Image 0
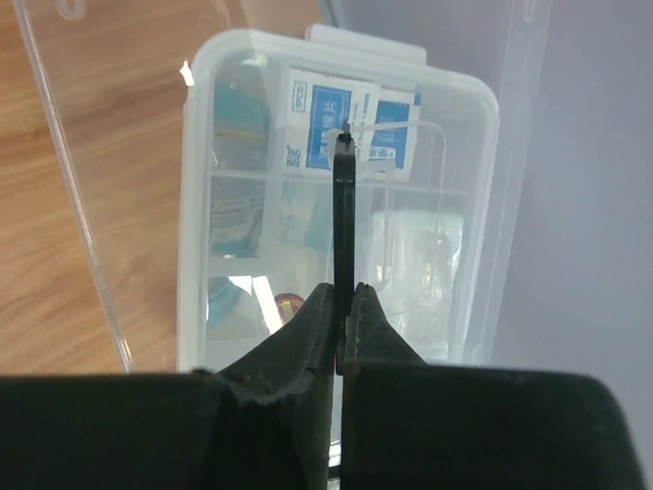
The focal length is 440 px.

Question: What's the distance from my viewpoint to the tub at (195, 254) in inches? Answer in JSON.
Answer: {"result_in": 7.9}

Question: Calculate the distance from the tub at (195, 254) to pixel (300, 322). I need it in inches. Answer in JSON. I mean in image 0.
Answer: {"result_in": 4.2}

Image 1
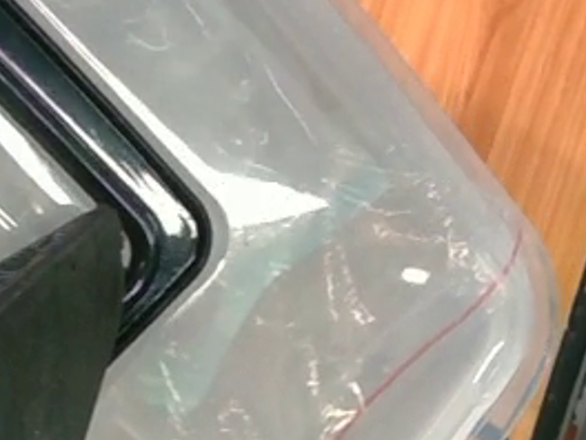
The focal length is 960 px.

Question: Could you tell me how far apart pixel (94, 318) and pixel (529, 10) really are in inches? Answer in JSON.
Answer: {"result_in": 10.2}

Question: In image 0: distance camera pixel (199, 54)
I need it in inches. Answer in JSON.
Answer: {"result_in": 7.3}

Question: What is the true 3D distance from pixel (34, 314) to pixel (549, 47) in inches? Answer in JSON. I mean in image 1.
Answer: {"result_in": 11.1}

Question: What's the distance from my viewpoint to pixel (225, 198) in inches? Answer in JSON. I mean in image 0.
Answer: {"result_in": 8.3}

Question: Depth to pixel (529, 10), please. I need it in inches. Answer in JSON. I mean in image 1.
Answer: {"result_in": 13.6}

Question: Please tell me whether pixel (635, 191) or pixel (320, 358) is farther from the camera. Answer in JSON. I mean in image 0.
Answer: {"result": "pixel (635, 191)"}

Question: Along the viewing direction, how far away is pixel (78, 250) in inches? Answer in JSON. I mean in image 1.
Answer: {"result_in": 5.0}

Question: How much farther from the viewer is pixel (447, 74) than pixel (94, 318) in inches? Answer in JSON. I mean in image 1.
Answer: {"result_in": 7.9}

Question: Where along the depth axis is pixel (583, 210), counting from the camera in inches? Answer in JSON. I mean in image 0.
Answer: {"result_in": 11.9}

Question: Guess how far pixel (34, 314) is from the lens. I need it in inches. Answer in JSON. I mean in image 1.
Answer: {"result_in": 4.3}

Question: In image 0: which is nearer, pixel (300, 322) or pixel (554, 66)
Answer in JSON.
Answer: {"result": "pixel (300, 322)"}

